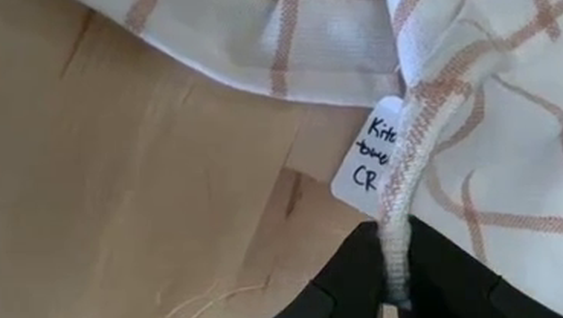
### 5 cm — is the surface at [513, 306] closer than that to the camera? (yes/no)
No.

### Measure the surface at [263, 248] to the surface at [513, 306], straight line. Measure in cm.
Straight line: 14.1 cm.

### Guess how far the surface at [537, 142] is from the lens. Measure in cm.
20.2 cm or so.

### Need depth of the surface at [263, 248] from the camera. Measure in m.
Close to 0.198 m.

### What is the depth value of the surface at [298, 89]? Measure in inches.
Around 8.0 in.

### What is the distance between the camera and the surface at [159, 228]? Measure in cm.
Depth: 19.2 cm.

